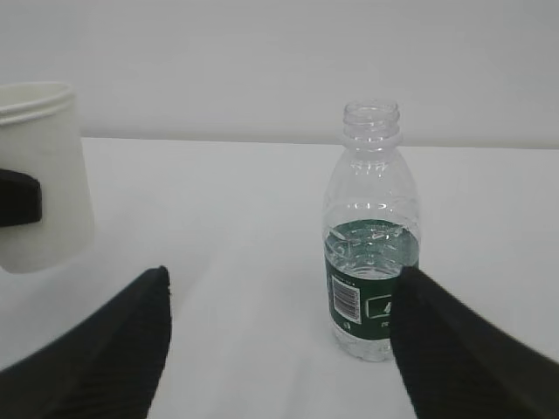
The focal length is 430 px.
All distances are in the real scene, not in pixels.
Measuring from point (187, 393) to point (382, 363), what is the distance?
13.1 centimetres

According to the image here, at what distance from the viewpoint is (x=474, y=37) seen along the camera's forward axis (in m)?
0.494

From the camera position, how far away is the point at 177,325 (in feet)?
1.102

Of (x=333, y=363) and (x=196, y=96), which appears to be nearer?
(x=333, y=363)

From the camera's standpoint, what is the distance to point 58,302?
1.217 feet

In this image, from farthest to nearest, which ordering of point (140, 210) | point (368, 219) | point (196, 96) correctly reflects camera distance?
1. point (196, 96)
2. point (140, 210)
3. point (368, 219)

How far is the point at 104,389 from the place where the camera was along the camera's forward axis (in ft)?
0.252

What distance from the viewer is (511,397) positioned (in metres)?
0.066

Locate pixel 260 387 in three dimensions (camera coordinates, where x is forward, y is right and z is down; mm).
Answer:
(284, -14, 127)

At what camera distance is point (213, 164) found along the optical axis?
0.569 meters

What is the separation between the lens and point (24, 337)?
340mm

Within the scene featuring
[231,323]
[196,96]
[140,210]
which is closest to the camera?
[231,323]

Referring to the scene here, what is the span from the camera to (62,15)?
0.610 meters

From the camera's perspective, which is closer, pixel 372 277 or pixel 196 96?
pixel 372 277

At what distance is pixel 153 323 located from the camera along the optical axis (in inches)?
3.98

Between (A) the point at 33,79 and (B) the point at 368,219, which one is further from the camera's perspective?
(A) the point at 33,79

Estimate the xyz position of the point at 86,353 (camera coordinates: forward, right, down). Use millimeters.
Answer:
(76, -34, 28)

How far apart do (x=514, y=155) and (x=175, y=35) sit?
18.07 inches

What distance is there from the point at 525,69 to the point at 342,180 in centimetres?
38.1

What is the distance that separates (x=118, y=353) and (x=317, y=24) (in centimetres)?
51.3

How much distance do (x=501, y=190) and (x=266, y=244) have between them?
0.254m

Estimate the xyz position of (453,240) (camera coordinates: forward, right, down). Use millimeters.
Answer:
(392, 157, 43)

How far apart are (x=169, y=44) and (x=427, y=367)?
58.8 centimetres
